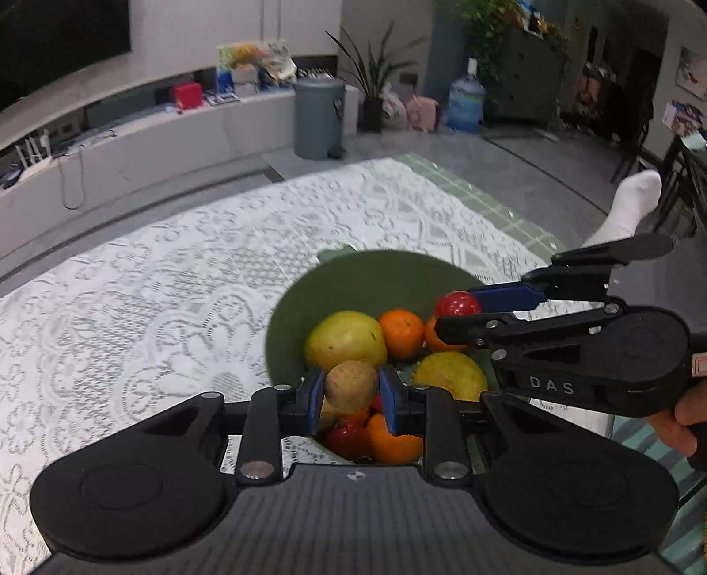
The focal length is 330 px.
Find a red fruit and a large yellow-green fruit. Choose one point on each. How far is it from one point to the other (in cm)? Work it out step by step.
Red fruit: at (458, 302), depth ~ 19.3 cm
Large yellow-green fruit: at (349, 336), depth ~ 25.3 cm
Offset in the image plane ~ 7.2 cm
Depth offset = 25.3 - 19.3 = 6.0 cm
Distance = sqrt(offset in the image plane**2 + depth offset**2) = sqrt(7.2**2 + 6.0**2) = 9.4 cm
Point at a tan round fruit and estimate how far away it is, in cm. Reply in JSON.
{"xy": [352, 382], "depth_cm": 14.3}
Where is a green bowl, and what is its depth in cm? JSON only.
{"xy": [374, 282], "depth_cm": 29.9}
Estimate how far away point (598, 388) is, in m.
0.089
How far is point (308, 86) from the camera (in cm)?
130.2
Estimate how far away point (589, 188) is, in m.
1.837
